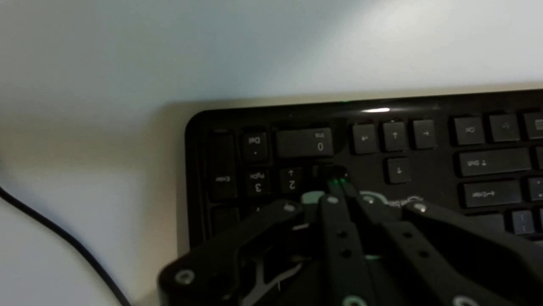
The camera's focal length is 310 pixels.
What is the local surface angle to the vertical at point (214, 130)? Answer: About 71 degrees
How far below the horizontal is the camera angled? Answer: About 84 degrees
